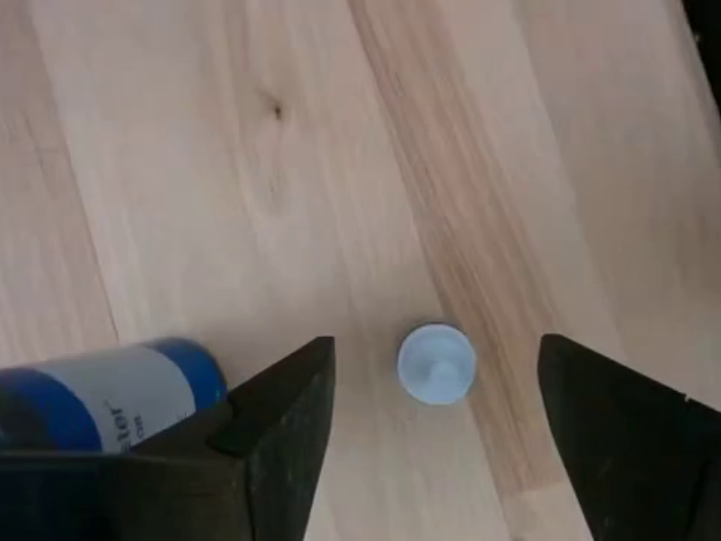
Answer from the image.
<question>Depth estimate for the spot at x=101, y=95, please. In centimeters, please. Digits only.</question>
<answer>15.4</answer>
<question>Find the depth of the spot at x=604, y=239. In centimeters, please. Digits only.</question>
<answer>14.1</answer>
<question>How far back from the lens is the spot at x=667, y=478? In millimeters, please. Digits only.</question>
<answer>60</answer>
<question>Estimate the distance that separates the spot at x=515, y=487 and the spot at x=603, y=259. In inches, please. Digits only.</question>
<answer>2.8</answer>
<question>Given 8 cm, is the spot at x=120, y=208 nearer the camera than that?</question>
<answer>Nope.</answer>
